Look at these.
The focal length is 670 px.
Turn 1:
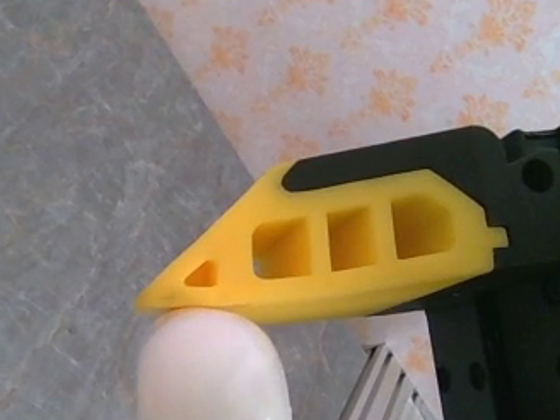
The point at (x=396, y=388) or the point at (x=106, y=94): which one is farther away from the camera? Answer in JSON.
{"value": "point at (x=396, y=388)"}
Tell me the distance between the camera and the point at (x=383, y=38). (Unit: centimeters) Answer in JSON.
{"value_cm": 72.3}
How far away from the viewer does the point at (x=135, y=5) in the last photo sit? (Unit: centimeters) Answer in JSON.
{"value_cm": 72.3}
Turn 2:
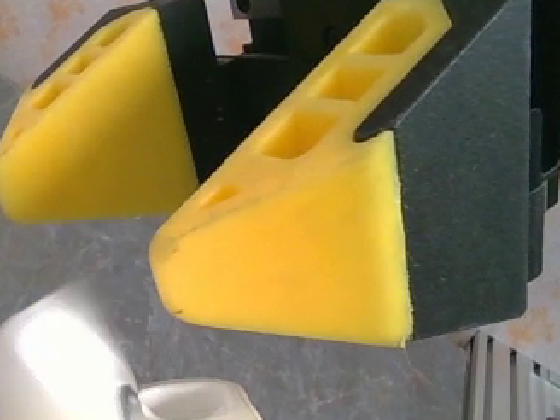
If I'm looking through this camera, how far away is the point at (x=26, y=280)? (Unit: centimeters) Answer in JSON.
{"value_cm": 51.1}
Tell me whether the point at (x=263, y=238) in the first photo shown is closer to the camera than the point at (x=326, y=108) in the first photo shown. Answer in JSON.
{"value": true}
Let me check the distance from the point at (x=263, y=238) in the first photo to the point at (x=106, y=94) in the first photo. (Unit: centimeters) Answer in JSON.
{"value_cm": 51.0}
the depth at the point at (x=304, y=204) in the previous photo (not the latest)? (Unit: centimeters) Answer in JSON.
{"value_cm": 12.2}
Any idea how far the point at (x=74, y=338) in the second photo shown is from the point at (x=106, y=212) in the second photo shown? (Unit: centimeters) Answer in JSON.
{"value_cm": 10.0}
